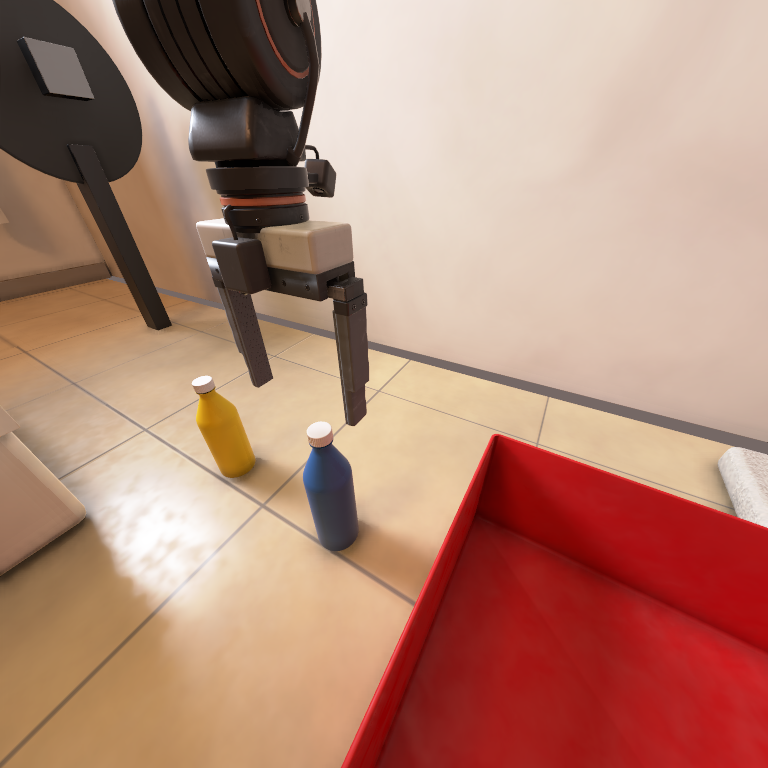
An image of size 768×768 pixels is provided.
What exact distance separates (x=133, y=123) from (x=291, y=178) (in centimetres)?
134.6

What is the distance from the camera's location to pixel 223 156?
0.633 ft

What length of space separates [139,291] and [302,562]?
3.996 ft

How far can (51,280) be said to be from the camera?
5.648ft

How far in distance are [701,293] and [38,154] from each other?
5.626 feet

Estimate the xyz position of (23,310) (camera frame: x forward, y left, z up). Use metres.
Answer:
(1.470, 1.751, 0.357)

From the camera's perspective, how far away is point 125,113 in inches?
39.26

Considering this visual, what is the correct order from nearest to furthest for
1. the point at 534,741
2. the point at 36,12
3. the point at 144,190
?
the point at 534,741, the point at 36,12, the point at 144,190

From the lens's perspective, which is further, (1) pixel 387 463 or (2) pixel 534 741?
(1) pixel 387 463

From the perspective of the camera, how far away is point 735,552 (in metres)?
0.337

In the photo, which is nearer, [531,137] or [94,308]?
[531,137]

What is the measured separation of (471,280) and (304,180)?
68.5cm

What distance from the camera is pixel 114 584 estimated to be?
462mm

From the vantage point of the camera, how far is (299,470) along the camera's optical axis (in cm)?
63.5

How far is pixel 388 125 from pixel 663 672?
109.9 cm

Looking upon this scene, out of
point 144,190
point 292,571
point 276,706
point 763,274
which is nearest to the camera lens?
point 276,706

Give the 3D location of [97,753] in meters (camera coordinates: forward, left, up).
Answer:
(0.326, 0.308, -0.398)

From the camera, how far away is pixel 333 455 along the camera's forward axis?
0.404 meters

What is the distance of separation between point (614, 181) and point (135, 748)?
1100 mm

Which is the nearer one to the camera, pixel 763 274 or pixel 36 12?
pixel 763 274

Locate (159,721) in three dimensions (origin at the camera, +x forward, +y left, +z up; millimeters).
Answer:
(344, 255, -384)

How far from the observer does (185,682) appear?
1.215 feet

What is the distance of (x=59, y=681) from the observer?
0.373 meters
